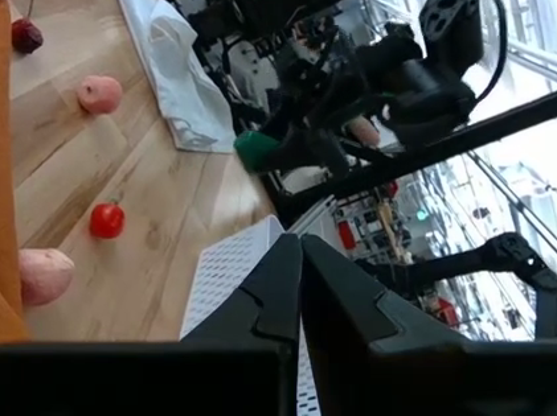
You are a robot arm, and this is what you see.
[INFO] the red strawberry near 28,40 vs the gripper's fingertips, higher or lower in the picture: higher
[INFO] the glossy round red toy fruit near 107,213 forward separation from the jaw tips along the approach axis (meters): 0.181
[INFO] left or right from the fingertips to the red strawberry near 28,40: left
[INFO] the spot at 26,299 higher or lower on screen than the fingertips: lower
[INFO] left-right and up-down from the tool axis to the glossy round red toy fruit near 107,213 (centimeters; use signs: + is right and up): (-12.5, -6.9)
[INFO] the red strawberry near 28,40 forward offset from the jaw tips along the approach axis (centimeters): 20.9
